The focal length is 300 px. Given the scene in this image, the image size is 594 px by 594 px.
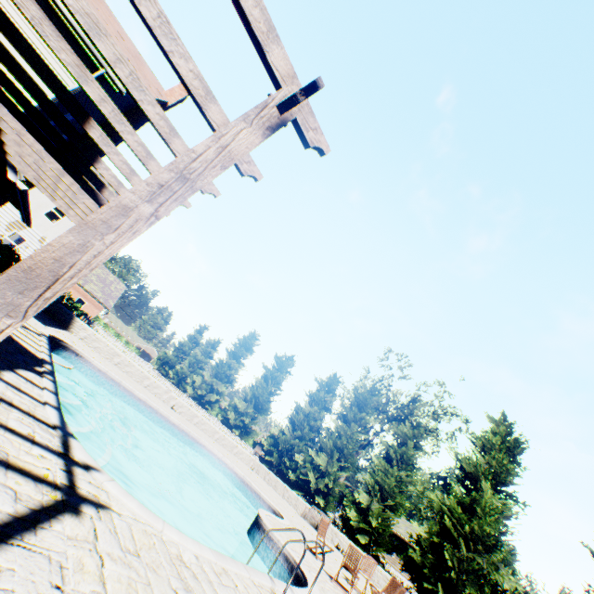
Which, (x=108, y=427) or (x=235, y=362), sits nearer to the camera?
(x=108, y=427)

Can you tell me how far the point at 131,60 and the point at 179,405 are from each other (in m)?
19.9

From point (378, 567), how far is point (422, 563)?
9.70 ft

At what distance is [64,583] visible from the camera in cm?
218

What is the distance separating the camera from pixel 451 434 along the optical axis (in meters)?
39.8

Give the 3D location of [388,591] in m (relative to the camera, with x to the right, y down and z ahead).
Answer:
(3.07, 9.90, 9.98)

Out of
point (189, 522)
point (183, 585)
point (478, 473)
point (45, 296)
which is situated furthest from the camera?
point (478, 473)

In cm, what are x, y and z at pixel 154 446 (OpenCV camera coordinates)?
(-758, 798, 1580)

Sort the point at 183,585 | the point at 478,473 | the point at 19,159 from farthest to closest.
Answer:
the point at 478,473 → the point at 19,159 → the point at 183,585

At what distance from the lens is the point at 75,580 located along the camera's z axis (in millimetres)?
2277

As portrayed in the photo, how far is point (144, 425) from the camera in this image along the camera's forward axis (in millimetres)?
15391

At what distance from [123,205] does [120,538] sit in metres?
3.73

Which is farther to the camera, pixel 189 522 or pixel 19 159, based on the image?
pixel 189 522

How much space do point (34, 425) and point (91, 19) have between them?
468cm

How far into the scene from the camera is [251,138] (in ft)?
5.10

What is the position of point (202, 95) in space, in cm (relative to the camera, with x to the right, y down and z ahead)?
(-70, -151, 221)

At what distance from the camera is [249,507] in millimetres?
15367

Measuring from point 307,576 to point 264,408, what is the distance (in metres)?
27.3

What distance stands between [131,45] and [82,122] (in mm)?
14213

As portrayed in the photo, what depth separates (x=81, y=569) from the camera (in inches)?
95.0

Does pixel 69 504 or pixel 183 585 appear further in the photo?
pixel 183 585

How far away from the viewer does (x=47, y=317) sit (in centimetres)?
1543

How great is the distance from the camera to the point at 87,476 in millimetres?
3828
